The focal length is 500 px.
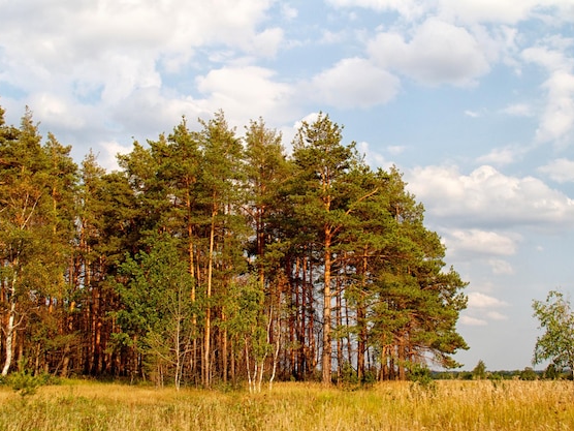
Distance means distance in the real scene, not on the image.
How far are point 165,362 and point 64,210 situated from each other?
543 inches

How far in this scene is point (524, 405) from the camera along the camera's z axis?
968 cm

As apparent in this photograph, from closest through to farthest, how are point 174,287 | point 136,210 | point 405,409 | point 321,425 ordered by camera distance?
point 321,425
point 405,409
point 174,287
point 136,210

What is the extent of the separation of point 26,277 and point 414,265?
73.3 ft

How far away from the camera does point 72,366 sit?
136ft

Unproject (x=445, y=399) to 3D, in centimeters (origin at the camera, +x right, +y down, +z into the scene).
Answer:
(346, 401, 1088)

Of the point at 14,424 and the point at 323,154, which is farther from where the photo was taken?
the point at 323,154

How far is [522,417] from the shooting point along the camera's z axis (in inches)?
344

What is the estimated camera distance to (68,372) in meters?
36.2

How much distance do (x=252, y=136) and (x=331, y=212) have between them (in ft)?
41.8

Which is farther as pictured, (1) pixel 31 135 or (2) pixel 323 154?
(1) pixel 31 135

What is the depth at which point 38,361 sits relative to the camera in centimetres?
3440

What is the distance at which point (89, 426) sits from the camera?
9825 millimetres

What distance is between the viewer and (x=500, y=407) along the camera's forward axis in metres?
9.37

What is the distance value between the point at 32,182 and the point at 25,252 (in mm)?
4113

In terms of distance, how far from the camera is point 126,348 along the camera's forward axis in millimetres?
39921

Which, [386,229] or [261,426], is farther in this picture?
[386,229]

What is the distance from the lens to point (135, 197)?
36532 mm

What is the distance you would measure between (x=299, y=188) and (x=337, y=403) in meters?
18.9

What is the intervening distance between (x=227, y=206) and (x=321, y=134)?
25.7 feet

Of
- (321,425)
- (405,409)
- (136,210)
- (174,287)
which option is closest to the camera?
(321,425)

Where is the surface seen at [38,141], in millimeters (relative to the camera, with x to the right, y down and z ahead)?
(-16794, -5033, 34460)

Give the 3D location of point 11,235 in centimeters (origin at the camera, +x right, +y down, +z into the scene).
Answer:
(-1425, 102, 2643)
